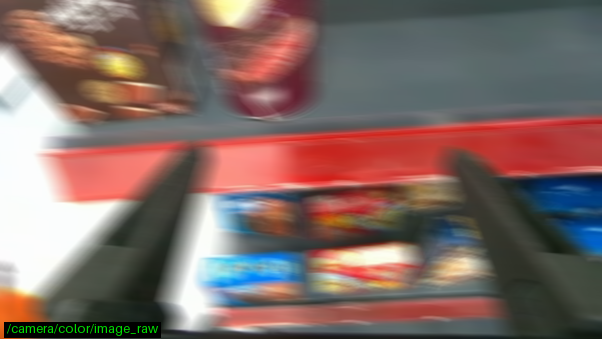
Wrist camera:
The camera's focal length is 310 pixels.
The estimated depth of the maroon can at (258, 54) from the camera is 18.3 centimetres.
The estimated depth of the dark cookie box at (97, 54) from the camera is 18.6 centimetres.
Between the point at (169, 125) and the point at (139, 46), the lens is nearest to the point at (139, 46).
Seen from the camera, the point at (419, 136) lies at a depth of 20.7 centimetres.
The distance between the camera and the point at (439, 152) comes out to 21.2 centimetres.
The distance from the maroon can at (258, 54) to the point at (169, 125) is 8.6 centimetres.
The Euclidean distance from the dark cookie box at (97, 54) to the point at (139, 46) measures 2.7 centimetres.
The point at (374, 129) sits 21.1 centimetres from the camera.
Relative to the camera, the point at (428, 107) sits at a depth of 21.2 centimetres.
